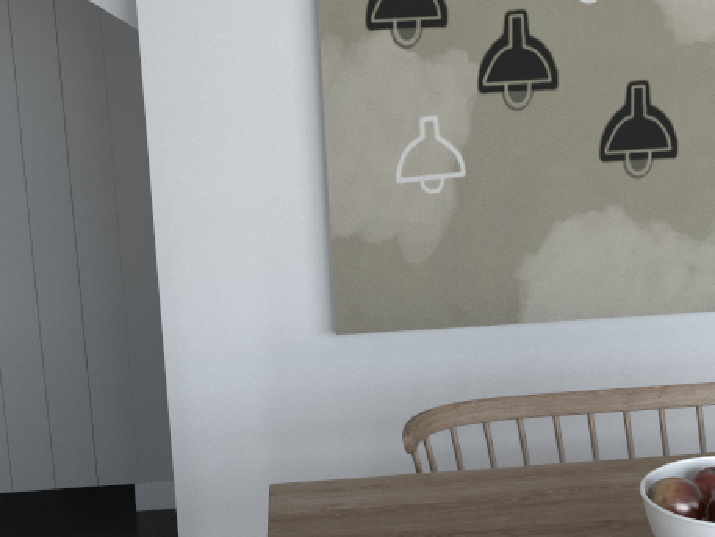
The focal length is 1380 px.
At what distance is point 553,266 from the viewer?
3711 mm

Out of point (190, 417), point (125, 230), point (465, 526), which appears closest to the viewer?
point (465, 526)

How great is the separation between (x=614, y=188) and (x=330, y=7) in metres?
0.89

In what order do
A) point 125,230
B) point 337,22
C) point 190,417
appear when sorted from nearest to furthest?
point 337,22 < point 190,417 < point 125,230

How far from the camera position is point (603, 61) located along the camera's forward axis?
142 inches

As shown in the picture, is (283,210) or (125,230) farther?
(125,230)

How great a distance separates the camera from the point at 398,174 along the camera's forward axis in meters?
3.64

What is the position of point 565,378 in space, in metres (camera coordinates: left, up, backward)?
(-0.58, -0.31, -3.84)

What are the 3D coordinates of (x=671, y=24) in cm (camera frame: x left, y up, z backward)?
(-82, 64, -360)

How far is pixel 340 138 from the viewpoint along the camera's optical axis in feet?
11.9

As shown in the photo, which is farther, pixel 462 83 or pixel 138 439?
pixel 138 439

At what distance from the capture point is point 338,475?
12.7 feet

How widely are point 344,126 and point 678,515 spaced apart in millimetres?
1801

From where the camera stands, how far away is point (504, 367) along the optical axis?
3.82m

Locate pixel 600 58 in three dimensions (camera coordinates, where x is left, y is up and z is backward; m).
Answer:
(-0.63, 0.55, -3.61)

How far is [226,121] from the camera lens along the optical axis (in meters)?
3.65

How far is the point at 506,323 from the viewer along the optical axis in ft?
12.3

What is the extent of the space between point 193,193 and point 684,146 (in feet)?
4.31

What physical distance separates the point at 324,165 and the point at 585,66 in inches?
29.0

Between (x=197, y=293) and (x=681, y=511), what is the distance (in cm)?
189

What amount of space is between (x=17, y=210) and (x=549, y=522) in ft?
9.59

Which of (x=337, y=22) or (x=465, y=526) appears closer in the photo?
(x=465, y=526)

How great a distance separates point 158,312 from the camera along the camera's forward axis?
4.97 meters
